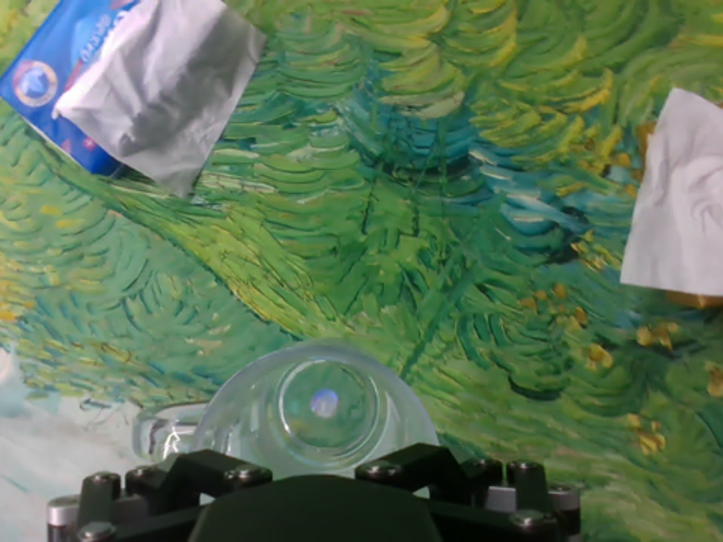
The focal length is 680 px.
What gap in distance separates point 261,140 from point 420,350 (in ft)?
0.678

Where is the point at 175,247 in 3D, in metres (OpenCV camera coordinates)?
(-0.147, -0.018, 0.529)

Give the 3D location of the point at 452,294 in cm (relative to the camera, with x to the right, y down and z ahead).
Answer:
(7.1, 1.8, 53.8)

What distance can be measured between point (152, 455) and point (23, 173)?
0.804 ft

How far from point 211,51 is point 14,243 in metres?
0.217

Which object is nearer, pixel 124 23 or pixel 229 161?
pixel 124 23

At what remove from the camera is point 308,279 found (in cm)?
53.4

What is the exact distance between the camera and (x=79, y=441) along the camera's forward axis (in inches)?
21.19

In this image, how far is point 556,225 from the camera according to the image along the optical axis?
53.6 cm

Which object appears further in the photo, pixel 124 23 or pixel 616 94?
pixel 616 94

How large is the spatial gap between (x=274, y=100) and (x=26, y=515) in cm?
38.8

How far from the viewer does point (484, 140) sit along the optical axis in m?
0.529

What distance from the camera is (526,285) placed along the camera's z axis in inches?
21.22

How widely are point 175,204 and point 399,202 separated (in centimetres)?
17.6

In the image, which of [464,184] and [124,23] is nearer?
[124,23]

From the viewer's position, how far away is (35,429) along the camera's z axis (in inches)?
21.12

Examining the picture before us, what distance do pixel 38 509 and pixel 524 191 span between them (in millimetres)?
463

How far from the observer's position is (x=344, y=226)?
1.744 feet

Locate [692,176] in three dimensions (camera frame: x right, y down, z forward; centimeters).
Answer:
(22.8, -6.5, 48.6)

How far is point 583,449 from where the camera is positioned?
55.1 cm

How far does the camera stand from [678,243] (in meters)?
0.489
